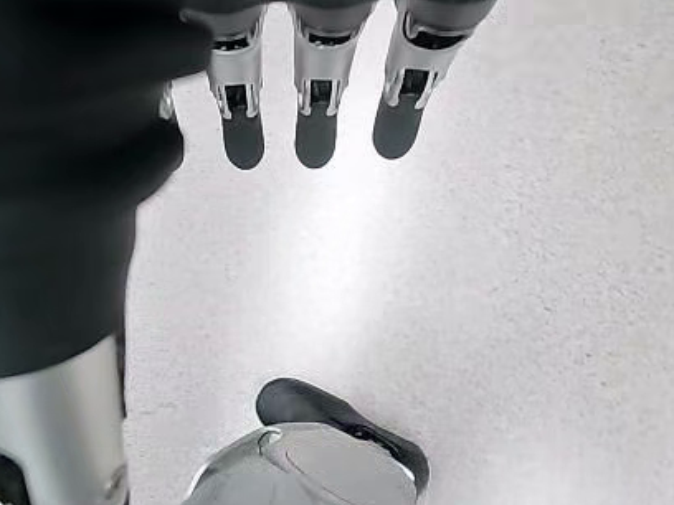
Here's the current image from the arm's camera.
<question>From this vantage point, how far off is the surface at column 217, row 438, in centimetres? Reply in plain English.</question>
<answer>In camera coordinates, the surface at column 217, row 438 has a depth of 54.8 cm.</answer>
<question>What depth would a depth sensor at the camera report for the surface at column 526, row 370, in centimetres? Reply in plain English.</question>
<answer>The depth of the surface at column 526, row 370 is 55.1 cm.</answer>
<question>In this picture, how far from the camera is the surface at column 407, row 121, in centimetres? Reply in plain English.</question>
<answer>The range from the camera to the surface at column 407, row 121 is 17.5 cm.</answer>
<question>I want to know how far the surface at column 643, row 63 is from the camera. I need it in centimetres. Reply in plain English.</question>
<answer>The distance from the camera to the surface at column 643, row 63 is 60.2 cm.</answer>
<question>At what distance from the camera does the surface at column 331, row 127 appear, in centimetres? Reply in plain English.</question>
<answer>The camera sees the surface at column 331, row 127 at a depth of 19.1 cm.</answer>
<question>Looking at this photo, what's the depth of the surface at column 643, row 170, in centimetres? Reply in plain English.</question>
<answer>The surface at column 643, row 170 appears at a camera distance of 58.3 cm.</answer>
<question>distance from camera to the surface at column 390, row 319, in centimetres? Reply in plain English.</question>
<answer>The surface at column 390, row 319 has a depth from the camera of 56.6 cm.</answer>
